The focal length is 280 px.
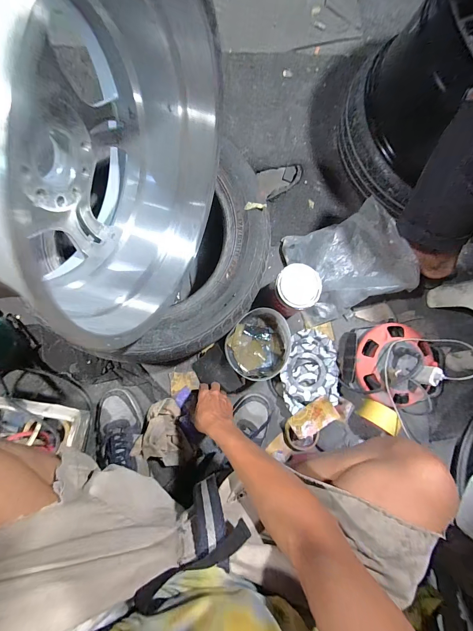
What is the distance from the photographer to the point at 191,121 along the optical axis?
50.6cm

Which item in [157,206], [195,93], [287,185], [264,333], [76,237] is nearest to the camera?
[195,93]

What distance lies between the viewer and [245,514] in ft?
1.341

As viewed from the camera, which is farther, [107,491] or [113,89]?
[113,89]

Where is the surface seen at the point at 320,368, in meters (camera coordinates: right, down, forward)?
(0.212, 0.134, 0.717)

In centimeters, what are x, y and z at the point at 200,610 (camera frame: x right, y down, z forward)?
(-3.6, 29.6, 28.5)

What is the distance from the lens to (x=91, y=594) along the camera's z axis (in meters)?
0.303

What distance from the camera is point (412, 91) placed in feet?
2.143

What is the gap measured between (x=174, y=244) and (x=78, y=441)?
1.615 ft

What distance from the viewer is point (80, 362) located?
67.0cm

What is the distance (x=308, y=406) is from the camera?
2.280ft

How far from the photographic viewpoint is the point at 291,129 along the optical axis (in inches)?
32.51

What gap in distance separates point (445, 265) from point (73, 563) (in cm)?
90.9

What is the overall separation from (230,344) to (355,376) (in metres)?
0.317

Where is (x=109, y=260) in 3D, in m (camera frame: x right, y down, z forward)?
(-0.252, -0.109, 0.561)

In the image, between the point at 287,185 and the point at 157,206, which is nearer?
the point at 157,206

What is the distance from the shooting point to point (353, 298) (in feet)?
2.348

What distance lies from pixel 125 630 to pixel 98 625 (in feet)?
0.148

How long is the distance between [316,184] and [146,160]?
479 millimetres

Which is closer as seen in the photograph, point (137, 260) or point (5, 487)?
point (5, 487)

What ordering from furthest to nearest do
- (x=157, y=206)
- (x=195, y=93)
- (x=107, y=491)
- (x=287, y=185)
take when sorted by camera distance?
1. (x=287, y=185)
2. (x=157, y=206)
3. (x=195, y=93)
4. (x=107, y=491)

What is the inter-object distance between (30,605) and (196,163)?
0.661 metres

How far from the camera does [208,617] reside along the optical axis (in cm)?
27.7
